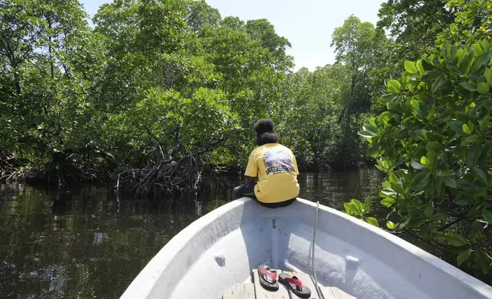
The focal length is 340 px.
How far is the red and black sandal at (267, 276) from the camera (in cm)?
243.0
